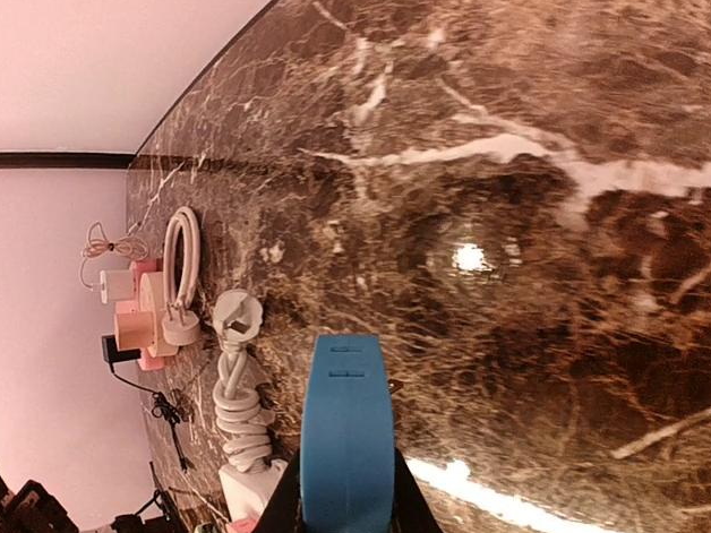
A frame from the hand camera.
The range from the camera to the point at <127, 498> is seventy-four centimetres.
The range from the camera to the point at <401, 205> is fifteen centimetres.
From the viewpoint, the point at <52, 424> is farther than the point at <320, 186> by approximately forty-four centimetres.
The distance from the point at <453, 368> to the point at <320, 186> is eleven centimetres.
